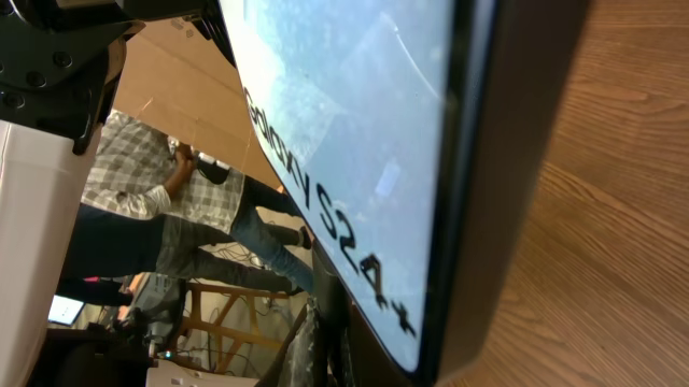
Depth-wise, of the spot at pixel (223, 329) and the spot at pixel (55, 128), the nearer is the spot at pixel (55, 128).
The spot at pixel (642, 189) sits 38.1 centimeters from the camera.
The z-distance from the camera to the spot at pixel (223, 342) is 209.0 centimeters.
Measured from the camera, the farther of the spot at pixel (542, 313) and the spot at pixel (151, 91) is the spot at pixel (151, 91).
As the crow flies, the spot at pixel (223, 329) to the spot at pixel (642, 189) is 214.1 centimeters.
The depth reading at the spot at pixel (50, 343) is 26.3 centimeters.
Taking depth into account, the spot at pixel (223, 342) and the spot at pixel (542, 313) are 207.4 centimeters apart.
